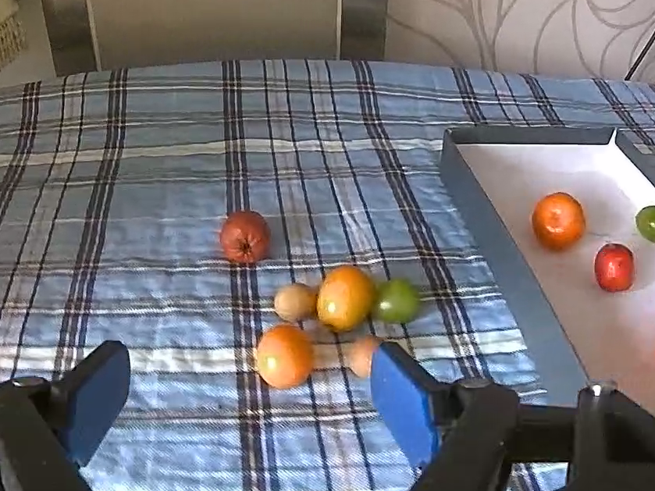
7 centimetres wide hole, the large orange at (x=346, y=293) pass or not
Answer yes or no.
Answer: yes
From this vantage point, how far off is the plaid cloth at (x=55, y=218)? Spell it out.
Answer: forty-two centimetres
